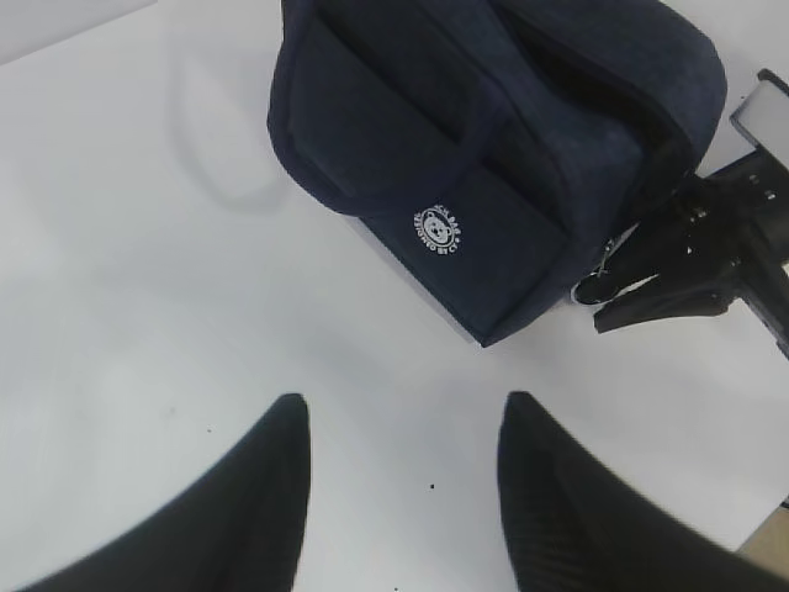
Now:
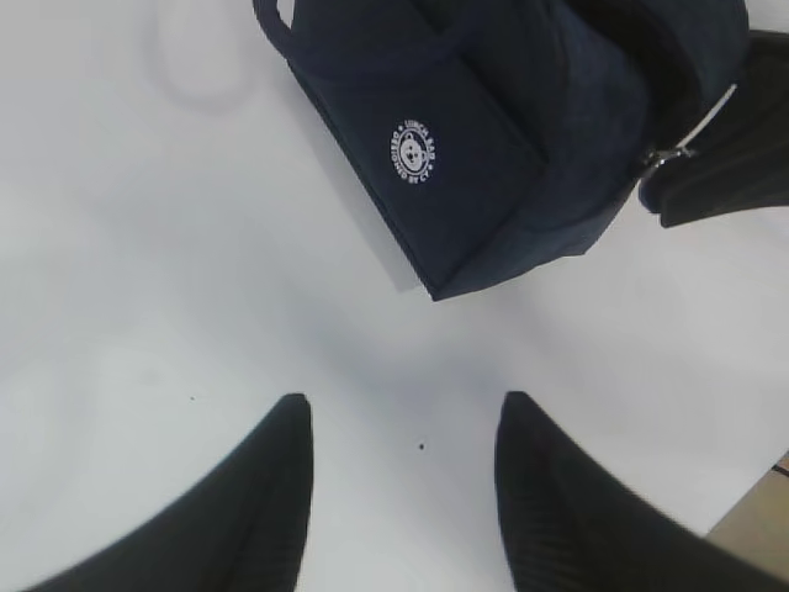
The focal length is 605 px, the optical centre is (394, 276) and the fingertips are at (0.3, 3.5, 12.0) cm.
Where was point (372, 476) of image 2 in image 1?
[380, 509]
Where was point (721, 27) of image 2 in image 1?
[702, 88]
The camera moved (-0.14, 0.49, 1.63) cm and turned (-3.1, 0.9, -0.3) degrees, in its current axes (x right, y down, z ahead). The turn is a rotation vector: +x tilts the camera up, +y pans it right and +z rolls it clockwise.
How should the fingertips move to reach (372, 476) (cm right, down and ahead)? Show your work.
In image 1: (380, 509)
Lens distortion: small
Corrected for the turn = (380, 509) rotated by (3.1, -0.9, 0.3) degrees = (370, 472)
Shift in y = 472 - 476 = -4 px, too small to triangulate
Depth by eye ≈ 34.0 cm
Right of the camera = (x - centre x) × depth / focal length = (372 - 394) × 34.0 / 605 = -1.2 cm
Down from the camera = (y - centre y) × depth / focal length = (476 - 276) × 34.0 / 605 = 11.2 cm
From the fingertips = (right, down, depth) - fingertips = (-1.2, 11.2, 34.0) - (0.3, 3.5, 12.0) = (-1.5, 7.7, 22.0) cm
Between the fingers? no
